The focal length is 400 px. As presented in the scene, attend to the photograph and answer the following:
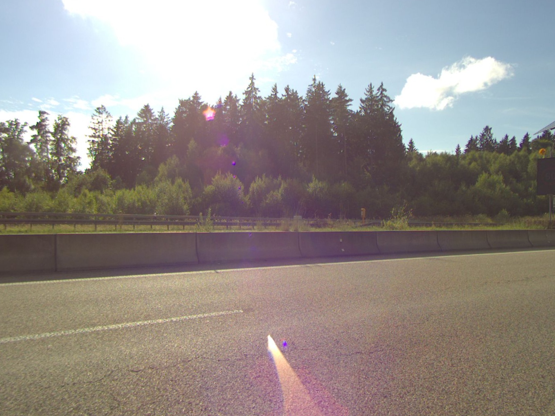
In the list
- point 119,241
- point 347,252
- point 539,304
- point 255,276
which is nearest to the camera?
point 539,304

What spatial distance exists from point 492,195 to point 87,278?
8560cm

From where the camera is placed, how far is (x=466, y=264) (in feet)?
38.9

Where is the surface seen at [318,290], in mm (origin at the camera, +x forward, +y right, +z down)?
(7480, 735, 1461)

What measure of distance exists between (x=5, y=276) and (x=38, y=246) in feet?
3.96

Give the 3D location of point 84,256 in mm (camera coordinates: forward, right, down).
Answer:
(9131, -4575, 1101)

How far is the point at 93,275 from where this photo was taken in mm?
8077

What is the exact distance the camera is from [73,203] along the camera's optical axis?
45.2m

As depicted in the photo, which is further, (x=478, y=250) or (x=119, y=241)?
(x=478, y=250)

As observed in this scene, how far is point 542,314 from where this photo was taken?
635 centimetres

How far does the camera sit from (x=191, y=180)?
66.0 m

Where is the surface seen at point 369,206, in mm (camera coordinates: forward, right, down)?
(64546, 14368, -147)

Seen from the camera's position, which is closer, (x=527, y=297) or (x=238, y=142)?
(x=527, y=297)

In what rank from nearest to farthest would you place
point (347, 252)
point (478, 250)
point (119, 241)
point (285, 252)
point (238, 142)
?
point (119, 241) → point (285, 252) → point (347, 252) → point (478, 250) → point (238, 142)

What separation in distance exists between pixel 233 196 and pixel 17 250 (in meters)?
43.7

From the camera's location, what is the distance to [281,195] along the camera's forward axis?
54435 millimetres

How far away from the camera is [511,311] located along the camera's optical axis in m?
6.38

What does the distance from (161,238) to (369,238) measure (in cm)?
775

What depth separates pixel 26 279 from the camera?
7420mm

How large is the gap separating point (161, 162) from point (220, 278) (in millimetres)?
67457

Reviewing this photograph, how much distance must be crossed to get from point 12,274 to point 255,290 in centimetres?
511

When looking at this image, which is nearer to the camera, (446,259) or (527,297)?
(527,297)

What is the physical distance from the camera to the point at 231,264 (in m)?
10.3
